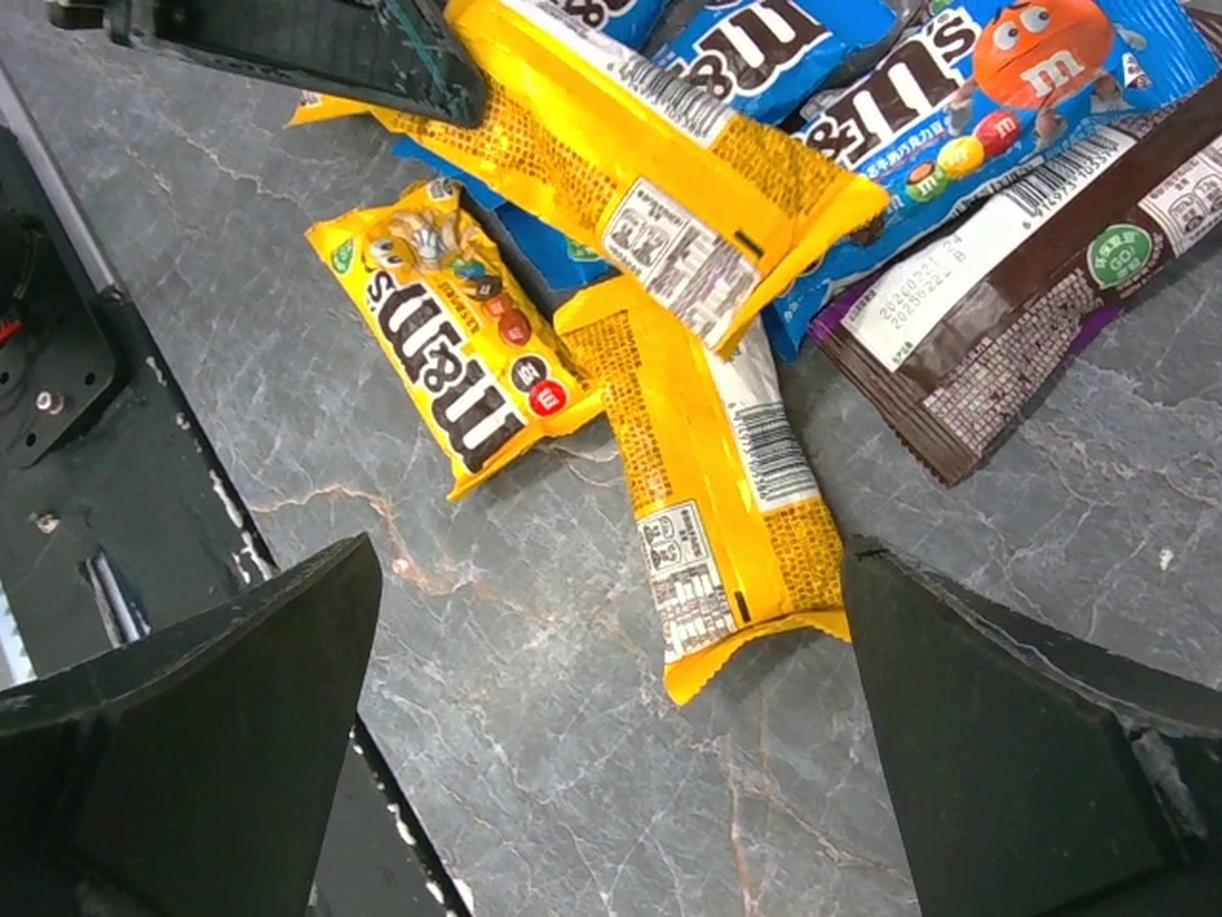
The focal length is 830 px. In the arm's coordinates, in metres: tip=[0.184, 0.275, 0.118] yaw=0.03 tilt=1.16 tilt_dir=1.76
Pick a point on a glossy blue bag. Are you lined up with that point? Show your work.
Glossy blue bag: at (1016, 71)
Going straight down, the gripper lands at: (718, 594)
Error right in the image ≈ 0.088 m
Error up in the image ≈ 0.125 m
Image right, in the arm's axes = (cos(yaw), sin(yaw)) = (cos(0.03), sin(0.03)) = (1.000, 0.030)
Image up, in the arm's axes = (-sin(yaw), cos(yaw)) = (-0.030, 1.000)
Move = error right × image right + error up × image up = 0.088 × (1.000, 0.030) + 0.125 × (-0.030, 1.000) = (0.084, 0.128) m
Target = tip + move = (0.184, 0.275) + (0.084, 0.128) = (0.268, 0.403) m
Distance to move = √(0.084² + 0.128²) = 0.153 m
Lined up (within 0.02 m)? 0.153 ≥ 0.02, so no
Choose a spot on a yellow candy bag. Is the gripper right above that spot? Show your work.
Yellow candy bag: at (499, 390)
Going straight down, the gripper lands at: (718, 594)
Error right in the image ≈ -0.072 m
Error up in the image ≈ 0.069 m
Image right, in the arm's axes = (cos(yaw), sin(yaw)) = (cos(0.03), sin(0.03)) = (1.000, 0.030)
Image up, in the arm's axes = (-sin(yaw), cos(yaw)) = (-0.030, 1.000)
Move = error right × image right + error up × image up = -0.072 × (1.000, 0.030) + 0.069 × (-0.030, 1.000) = (-0.074, 0.067) m
Target = tip + move = (0.184, 0.275) + (-0.074, 0.067) = (0.110, 0.342) m
Distance to move = √((-0.074)² + 0.067²) = 0.100 m
Lined up (within 0.02 m)? 0.100 ≥ 0.02, so no
